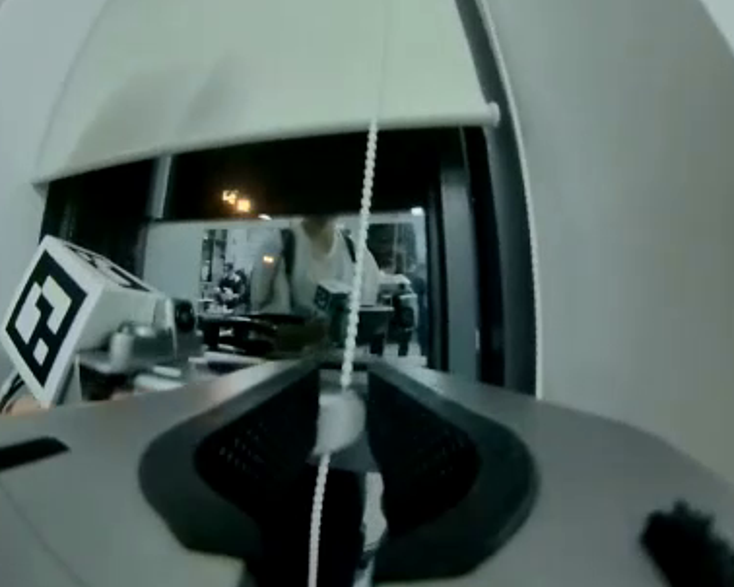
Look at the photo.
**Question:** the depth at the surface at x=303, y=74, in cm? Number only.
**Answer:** 26.7

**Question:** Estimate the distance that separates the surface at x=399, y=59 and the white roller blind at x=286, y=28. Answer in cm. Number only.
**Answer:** 16.4

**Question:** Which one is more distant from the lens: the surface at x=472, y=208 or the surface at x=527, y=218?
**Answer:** surface at x=472, y=208

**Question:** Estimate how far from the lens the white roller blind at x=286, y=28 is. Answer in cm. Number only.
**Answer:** 26.7

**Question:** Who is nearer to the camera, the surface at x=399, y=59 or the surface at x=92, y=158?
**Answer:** surface at x=399, y=59

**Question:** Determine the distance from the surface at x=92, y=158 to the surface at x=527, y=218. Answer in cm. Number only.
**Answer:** 59.7

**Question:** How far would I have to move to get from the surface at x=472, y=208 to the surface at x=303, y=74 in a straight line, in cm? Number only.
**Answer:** 25.1

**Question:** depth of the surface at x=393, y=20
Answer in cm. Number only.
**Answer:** 25.5

